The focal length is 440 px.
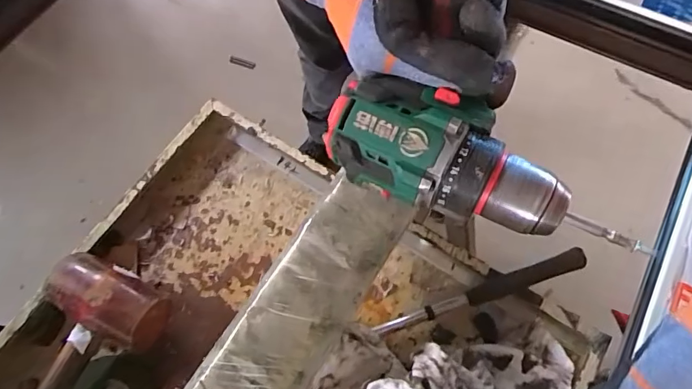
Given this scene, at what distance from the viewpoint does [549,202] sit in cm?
22.9

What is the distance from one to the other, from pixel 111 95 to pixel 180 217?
0.981 metres

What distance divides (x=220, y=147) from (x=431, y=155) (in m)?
0.418

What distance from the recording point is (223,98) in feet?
5.440

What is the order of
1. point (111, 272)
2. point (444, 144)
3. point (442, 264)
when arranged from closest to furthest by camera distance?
point (444, 144) < point (111, 272) < point (442, 264)

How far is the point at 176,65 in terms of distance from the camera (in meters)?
1.520

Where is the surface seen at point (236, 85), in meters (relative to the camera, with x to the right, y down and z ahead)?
(-0.418, -0.416, 1.683)

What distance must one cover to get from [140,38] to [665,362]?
1540 mm

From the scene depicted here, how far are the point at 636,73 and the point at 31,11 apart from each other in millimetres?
1469

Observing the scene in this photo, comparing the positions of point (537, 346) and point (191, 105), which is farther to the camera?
point (191, 105)

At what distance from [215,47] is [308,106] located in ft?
2.451

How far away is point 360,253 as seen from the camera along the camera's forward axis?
29.0 centimetres

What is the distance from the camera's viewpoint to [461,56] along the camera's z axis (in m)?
0.232

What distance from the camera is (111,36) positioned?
1.281 m

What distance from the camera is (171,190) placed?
1.832 ft

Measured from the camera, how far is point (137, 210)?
1.758 ft

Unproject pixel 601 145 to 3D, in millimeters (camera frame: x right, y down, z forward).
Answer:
(733, -142, 1269)

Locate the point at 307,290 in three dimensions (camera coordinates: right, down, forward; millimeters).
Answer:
(-24, 61, 280)

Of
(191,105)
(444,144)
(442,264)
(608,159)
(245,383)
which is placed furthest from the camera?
(191,105)

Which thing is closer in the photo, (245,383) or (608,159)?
(245,383)

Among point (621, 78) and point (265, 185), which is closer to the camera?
point (265, 185)

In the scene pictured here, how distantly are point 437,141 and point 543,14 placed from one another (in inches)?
7.96

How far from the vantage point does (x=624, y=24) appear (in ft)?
1.109
